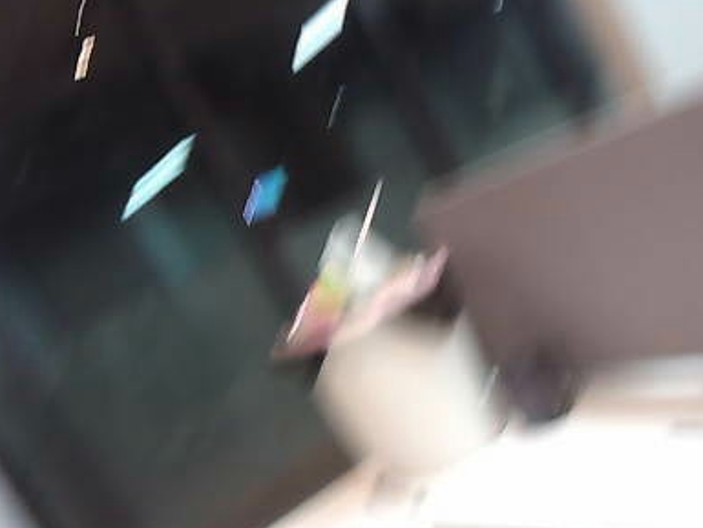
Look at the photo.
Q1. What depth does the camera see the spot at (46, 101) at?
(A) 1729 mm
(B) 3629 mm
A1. B

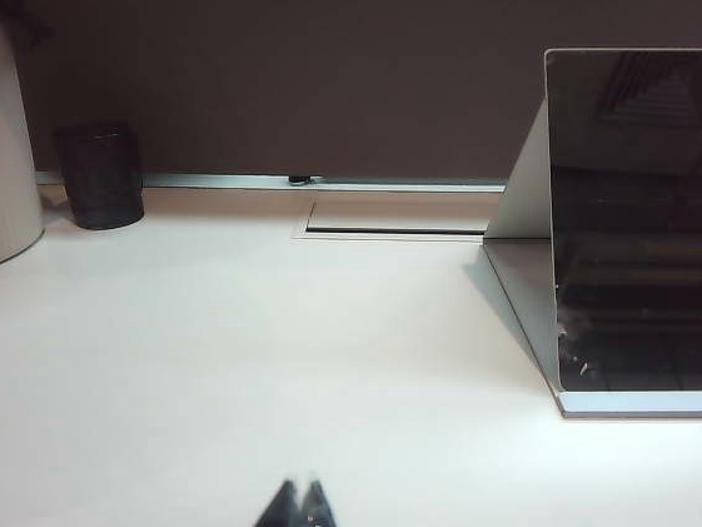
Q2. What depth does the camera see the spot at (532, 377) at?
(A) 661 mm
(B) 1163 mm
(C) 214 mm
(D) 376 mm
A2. D

